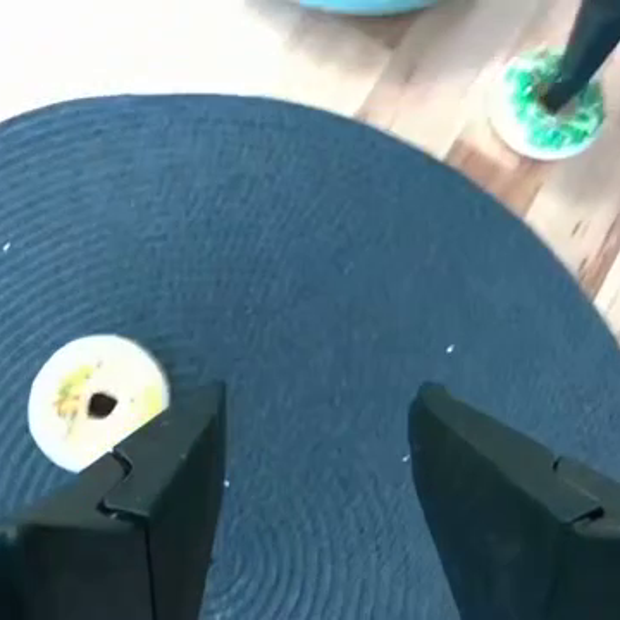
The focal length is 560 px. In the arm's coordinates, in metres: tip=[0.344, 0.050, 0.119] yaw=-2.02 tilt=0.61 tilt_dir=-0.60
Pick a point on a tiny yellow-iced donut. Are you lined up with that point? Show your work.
Tiny yellow-iced donut: at (102, 386)
Spot straight below the gripper: (272, 435)
Error right in the picture: about -0.065 m
Error up in the picture: about 0.017 m
Picture right, in the arm's axes = (cos(yaw), sin(yaw)) = (cos(-2.02), sin(-2.02)) = (-0.434, -0.901)
Picture up, in the arm's axes = (-sin(yaw), cos(yaw)) = (0.901, -0.434)
Move = error right * picture right + error up * picture up = -0.065 * (-0.434, -0.901) + 0.017 * (0.901, -0.434) = (0.044, 0.051) m
Goal = tip + move = (0.344, 0.050) + (0.044, 0.051) = (0.388, 0.101) m
Distance to move = sqrt(0.044^2 + 0.051^2) = 0.067 m
Lined up (within 0.02 m)? 0.067 >= 0.02, so no
